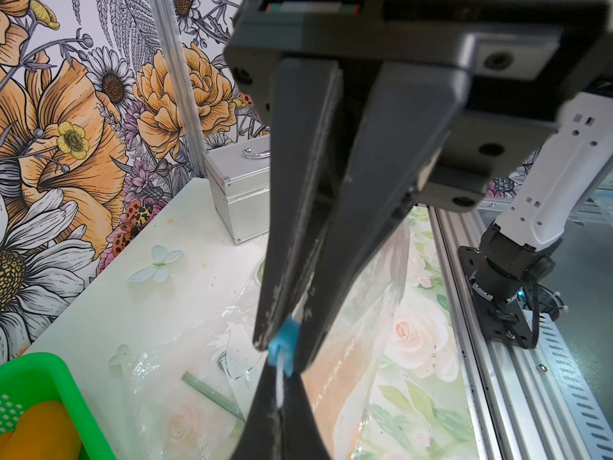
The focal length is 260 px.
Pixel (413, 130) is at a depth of 0.064 meters.
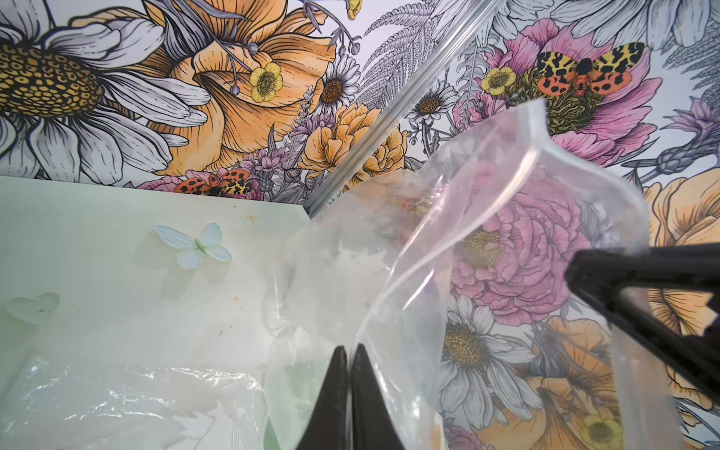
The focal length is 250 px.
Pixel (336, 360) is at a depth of 0.084 meters.
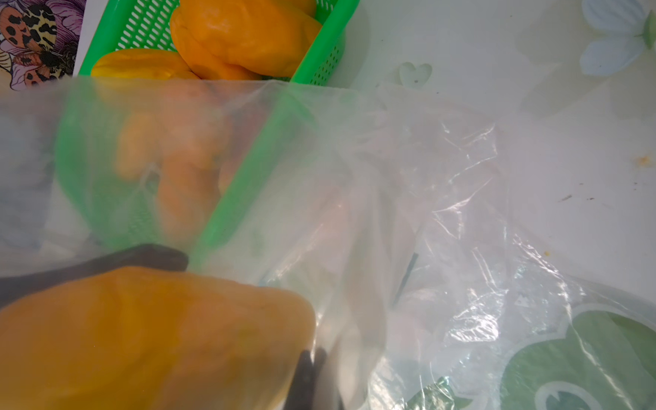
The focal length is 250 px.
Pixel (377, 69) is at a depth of 0.296 meters.
